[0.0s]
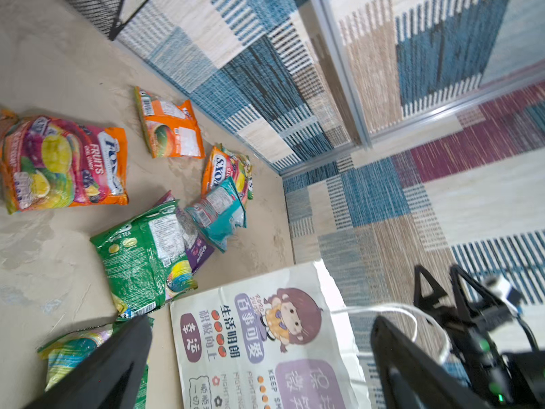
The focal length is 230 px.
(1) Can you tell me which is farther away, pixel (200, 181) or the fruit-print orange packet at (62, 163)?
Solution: Pixel (200, 181).
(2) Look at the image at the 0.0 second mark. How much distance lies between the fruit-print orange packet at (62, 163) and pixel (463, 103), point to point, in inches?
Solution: 42.1 inches.
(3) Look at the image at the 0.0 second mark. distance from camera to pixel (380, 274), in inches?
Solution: 31.6 inches.
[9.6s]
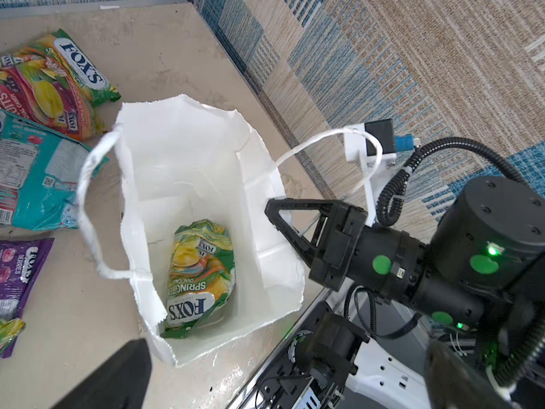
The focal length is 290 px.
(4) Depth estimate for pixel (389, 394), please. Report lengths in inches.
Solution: 14.9 inches.
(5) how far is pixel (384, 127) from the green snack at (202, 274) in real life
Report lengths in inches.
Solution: 11.9 inches.
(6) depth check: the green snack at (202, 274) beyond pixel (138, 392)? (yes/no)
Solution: Yes.
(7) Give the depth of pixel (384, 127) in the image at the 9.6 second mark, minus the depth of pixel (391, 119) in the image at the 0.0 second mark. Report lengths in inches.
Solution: -23.4 inches.
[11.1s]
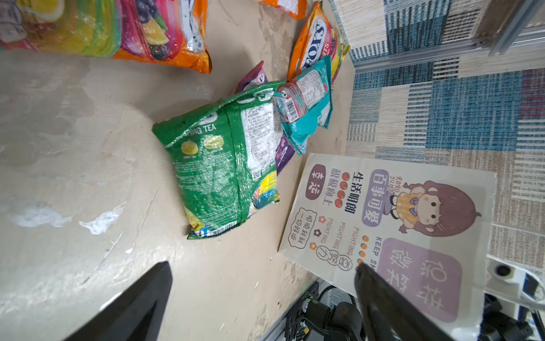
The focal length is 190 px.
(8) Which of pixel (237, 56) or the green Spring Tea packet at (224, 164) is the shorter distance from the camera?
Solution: The green Spring Tea packet at (224, 164).
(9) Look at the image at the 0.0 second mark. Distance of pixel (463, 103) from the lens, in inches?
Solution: 31.0 inches.
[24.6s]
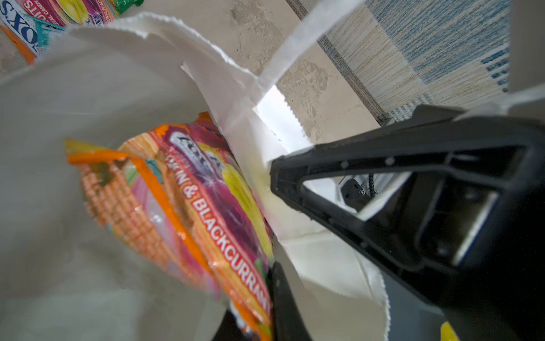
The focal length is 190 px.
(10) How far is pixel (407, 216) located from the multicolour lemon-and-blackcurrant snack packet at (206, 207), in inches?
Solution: 3.2 inches.
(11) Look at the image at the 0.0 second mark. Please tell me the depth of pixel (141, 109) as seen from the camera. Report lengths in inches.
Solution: 16.7 inches.
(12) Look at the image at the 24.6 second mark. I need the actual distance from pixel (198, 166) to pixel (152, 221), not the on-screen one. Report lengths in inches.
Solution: 1.0 inches.
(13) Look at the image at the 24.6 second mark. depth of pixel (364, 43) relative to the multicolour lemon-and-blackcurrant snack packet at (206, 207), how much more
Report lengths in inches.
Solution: 14.7 inches.
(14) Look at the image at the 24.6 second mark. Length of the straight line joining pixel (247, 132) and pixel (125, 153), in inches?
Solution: 1.9 inches.
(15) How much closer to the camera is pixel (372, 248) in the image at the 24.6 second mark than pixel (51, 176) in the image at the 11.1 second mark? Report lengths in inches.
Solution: 1.7 inches.
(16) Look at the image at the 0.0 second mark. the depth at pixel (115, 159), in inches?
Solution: 14.0 inches.
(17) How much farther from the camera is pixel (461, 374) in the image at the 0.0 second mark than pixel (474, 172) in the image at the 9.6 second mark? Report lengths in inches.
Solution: 7.0 inches.
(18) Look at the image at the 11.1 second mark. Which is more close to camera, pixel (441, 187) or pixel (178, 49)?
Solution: Pixel (178, 49).
